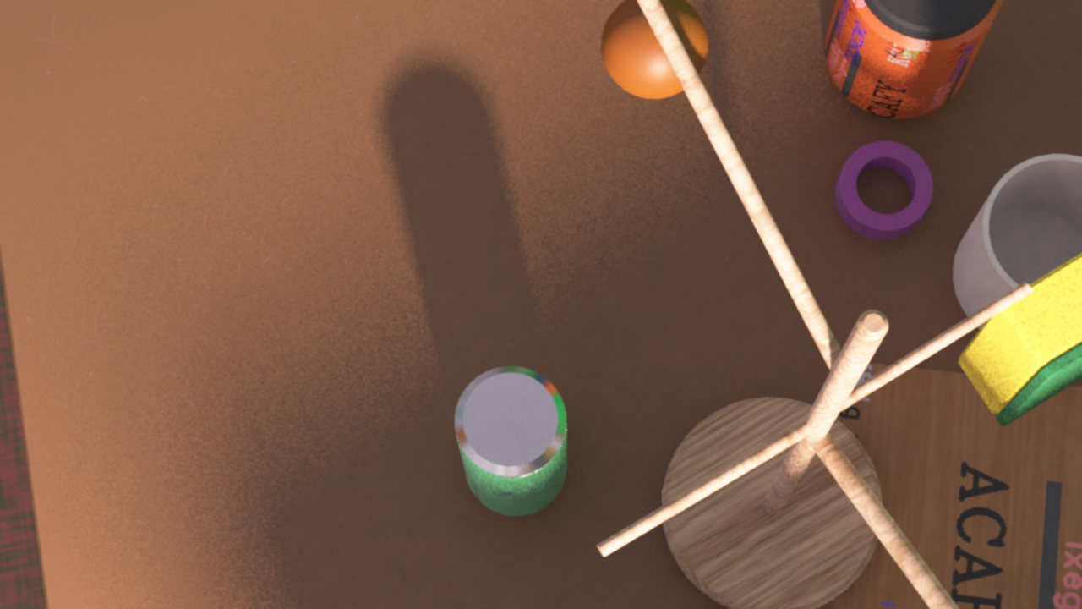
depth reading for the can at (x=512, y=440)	3.6 ft
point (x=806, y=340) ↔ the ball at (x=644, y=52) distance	1.3 ft
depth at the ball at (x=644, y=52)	2.8 ft
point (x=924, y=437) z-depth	4.0 ft
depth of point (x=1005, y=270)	4.1 ft
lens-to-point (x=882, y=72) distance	3.9 ft
